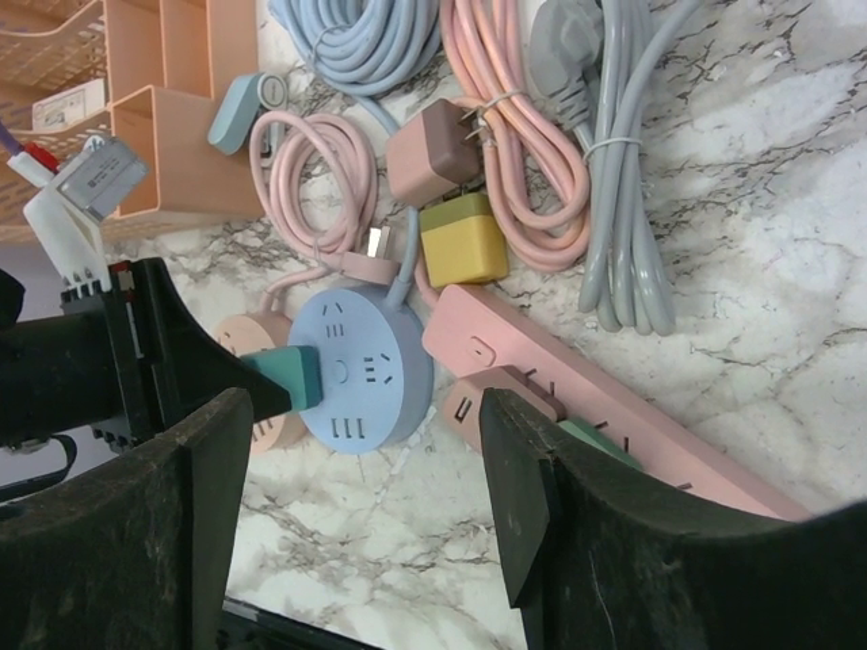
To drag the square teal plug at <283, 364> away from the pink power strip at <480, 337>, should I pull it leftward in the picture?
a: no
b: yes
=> b
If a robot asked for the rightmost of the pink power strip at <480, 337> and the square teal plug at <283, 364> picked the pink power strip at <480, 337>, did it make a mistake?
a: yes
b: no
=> b
